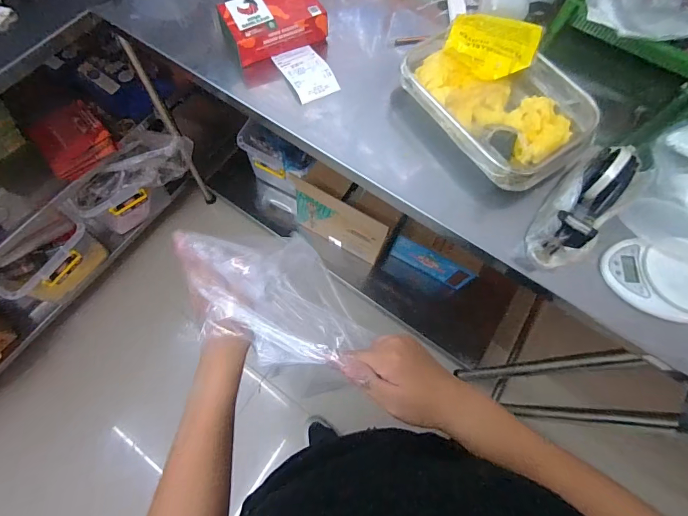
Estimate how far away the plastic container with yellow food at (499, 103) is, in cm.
62.7
